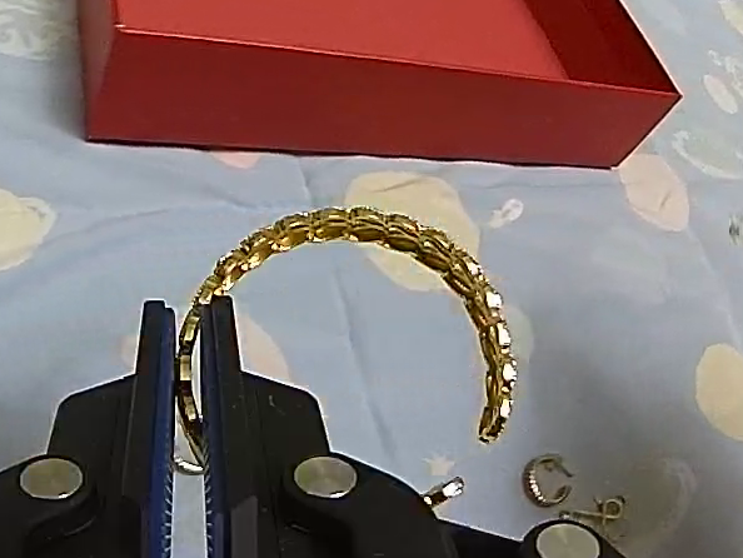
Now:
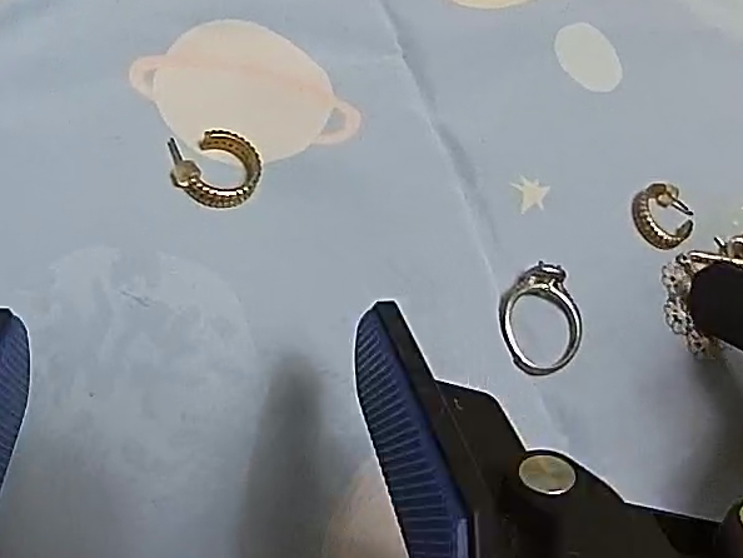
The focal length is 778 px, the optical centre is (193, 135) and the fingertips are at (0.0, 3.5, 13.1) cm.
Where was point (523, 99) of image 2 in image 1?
[444, 378]
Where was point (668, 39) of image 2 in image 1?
[580, 307]
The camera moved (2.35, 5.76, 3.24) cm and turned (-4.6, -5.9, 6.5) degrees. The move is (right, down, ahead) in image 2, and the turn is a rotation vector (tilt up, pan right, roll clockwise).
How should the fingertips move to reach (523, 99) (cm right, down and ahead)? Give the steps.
In image 1: (444, 378)
Lens distortion: too large to triangulate
Depth ~ 19.1 cm
Right of the camera ~ 8.7 cm
Down from the camera ~ -0.9 cm
From the fingertips = (right, down, depth) - fingertips = (8.7, -0.9, 19.1) - (0.0, 3.5, 13.1) = (8.7, -4.4, 6.0) cm
Between the fingers? no
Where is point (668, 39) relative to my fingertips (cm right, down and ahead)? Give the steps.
In image 1: (580, 307)
Lens distortion: too large to triangulate
Depth ~ 21.5 cm
Right of the camera ~ 15.3 cm
Down from the camera ~ -3.1 cm
From the fingertips = (right, down, depth) - fingertips = (15.3, -3.1, 21.5) - (0.0, 3.5, 13.1) = (15.3, -6.6, 8.4) cm
Between the fingers? no
